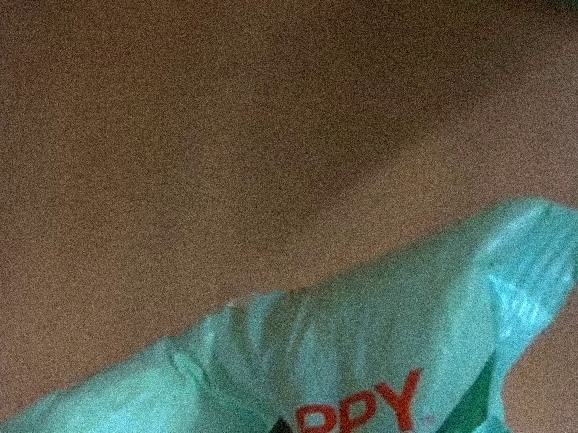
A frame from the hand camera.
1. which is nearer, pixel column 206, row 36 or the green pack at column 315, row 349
The nearer to the camera, of pixel column 206, row 36 and the green pack at column 315, row 349, is the green pack at column 315, row 349.
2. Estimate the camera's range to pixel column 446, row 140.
The camera sees pixel column 446, row 140 at a depth of 24.9 centimeters.
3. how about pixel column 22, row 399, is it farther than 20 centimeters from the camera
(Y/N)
Y
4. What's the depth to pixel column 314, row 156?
The z-distance from the camera to pixel column 314, row 156 is 25.9 centimeters.
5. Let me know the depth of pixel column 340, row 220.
From where the picture was taken, pixel column 340, row 220 is about 25.4 centimeters away.
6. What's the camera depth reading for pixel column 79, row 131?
In camera coordinates, pixel column 79, row 131 has a depth of 27.9 centimeters.
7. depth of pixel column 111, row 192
In camera coordinates, pixel column 111, row 192 has a depth of 27.4 centimeters.
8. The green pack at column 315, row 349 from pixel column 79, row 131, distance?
The vector from the green pack at column 315, row 349 to pixel column 79, row 131 has a length of 22.6 centimeters.
